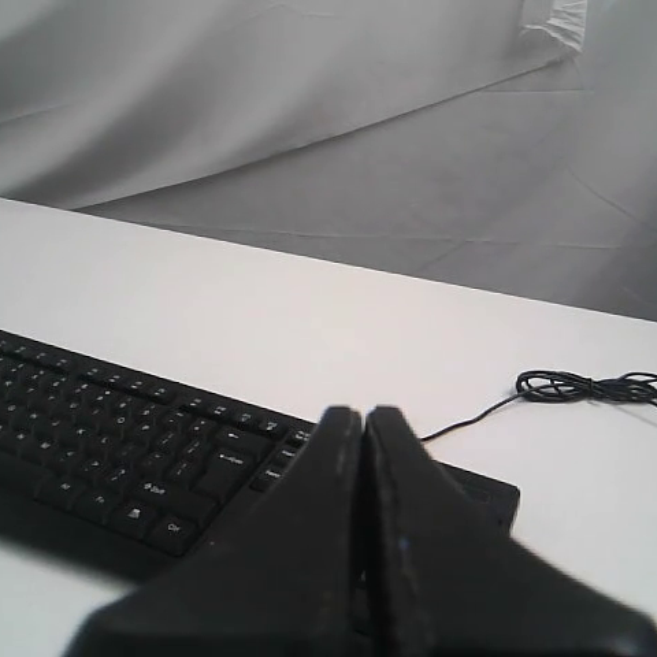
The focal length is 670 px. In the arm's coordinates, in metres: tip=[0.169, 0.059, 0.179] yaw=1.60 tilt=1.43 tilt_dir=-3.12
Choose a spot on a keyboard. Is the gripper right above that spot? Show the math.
Keyboard: pixel (110, 466)
Going straight down, the gripper lands: below the image
Gap right in the image ≈ -0.131 m
Gap up in the image ≈ 0.211 m
Image right, in the arm's axes = (cos(yaw), sin(yaw)) = (cos(1.60), sin(1.60)) = (-0.029, 1.000)
Image up, in the arm's axes = (-sin(yaw), cos(yaw)) = (-1.000, -0.029)
Move = gap right × image right + gap up × image up = -0.131 × (-0.029, 1.000) + 0.211 × (-1.000, -0.029) = (-0.207, -0.137) m
New position = tip + move = (0.169, 0.059) + (-0.207, -0.137) = (-0.038, -0.078) m
Distance to move = √((-0.207)² + (-0.137)²) = 0.248 m
Lined up (within 0.02 m)? 0.248 ≥ 0.02, so no
